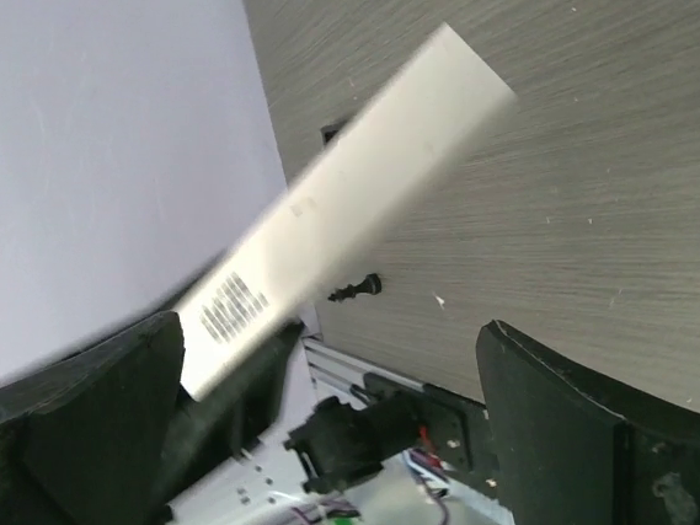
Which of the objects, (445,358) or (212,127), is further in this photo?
(212,127)

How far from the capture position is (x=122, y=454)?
0.342ft

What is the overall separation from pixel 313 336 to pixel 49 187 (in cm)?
45.7

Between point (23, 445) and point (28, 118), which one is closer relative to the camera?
point (23, 445)

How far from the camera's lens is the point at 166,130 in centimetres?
78.8

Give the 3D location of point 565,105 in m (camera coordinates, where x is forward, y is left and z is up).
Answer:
(0.345, -0.139, 0.102)

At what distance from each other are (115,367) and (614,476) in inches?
3.44

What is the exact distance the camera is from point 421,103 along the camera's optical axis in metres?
0.154

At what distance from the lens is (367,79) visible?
52.9cm

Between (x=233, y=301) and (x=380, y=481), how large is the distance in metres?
0.667

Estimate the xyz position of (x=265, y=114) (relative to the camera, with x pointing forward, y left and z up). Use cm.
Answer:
(83.8, 13.5, 23.3)

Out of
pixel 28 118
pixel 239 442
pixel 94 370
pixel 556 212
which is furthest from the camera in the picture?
pixel 28 118

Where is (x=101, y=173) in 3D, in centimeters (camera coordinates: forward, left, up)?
(74.7, 35.4, 12.6)

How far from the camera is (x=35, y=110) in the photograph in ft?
2.321

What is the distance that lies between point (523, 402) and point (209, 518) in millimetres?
508

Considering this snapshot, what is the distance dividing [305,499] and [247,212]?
1.526 ft

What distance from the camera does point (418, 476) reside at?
0.664 metres

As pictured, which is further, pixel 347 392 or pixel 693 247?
pixel 347 392

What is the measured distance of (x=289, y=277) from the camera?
0.573 feet

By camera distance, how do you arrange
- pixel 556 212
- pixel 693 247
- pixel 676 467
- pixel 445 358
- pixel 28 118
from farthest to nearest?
pixel 28 118
pixel 445 358
pixel 556 212
pixel 693 247
pixel 676 467

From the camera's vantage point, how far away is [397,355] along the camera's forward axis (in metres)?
0.633

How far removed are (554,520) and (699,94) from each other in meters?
0.264

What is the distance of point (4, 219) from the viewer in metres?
0.693
